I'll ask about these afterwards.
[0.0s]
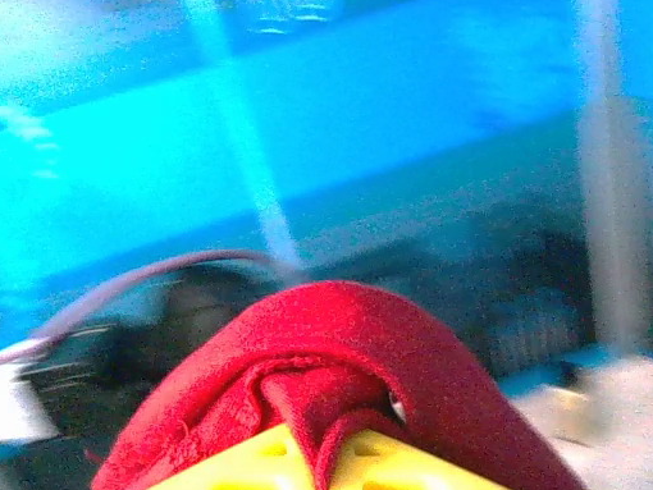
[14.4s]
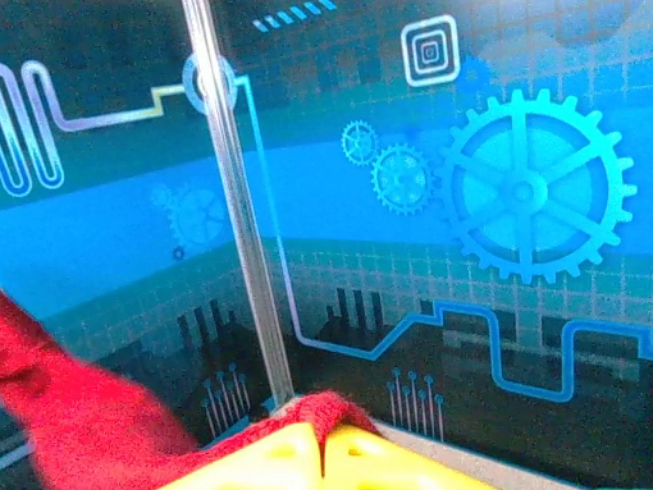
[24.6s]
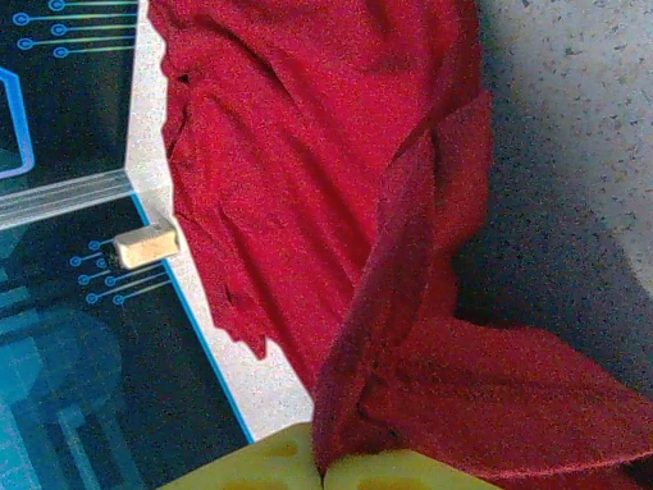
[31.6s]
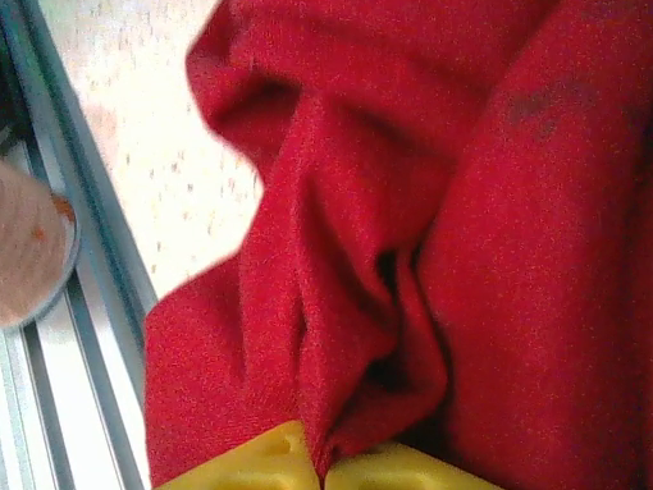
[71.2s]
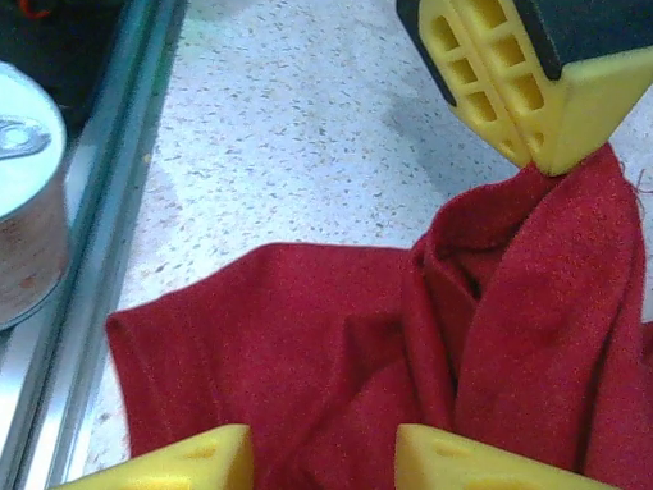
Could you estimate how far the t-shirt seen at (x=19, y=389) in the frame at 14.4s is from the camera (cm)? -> Around 39 centimetres.
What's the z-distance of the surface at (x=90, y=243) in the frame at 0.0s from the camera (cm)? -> Around 66 centimetres.
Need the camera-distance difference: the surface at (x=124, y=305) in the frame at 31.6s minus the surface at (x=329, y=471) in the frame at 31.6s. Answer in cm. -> Around 14 centimetres.
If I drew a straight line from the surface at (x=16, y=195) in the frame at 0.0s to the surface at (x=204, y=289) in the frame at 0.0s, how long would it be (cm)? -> Around 45 centimetres.
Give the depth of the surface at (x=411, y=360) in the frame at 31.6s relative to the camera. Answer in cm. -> Around 9 centimetres.
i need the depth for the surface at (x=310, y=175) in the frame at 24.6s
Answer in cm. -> Around 38 centimetres.
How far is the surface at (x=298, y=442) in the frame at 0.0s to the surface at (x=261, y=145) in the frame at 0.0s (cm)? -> Around 61 centimetres.
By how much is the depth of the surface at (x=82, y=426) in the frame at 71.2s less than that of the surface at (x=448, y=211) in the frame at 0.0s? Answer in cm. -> 56 centimetres.
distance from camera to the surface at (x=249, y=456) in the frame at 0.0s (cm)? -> Around 7 centimetres.
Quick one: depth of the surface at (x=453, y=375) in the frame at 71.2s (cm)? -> Around 17 centimetres.
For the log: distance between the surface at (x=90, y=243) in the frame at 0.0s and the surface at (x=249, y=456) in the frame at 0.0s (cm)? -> Around 66 centimetres.
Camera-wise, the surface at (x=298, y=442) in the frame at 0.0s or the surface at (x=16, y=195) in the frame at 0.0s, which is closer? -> The surface at (x=298, y=442) in the frame at 0.0s.
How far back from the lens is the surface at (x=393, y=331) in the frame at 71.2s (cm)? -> Around 20 centimetres.
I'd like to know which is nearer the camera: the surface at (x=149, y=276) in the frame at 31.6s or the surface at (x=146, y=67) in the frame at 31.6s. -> The surface at (x=149, y=276) in the frame at 31.6s.
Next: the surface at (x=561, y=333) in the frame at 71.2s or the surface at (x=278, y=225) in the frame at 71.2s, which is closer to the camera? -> The surface at (x=561, y=333) in the frame at 71.2s.
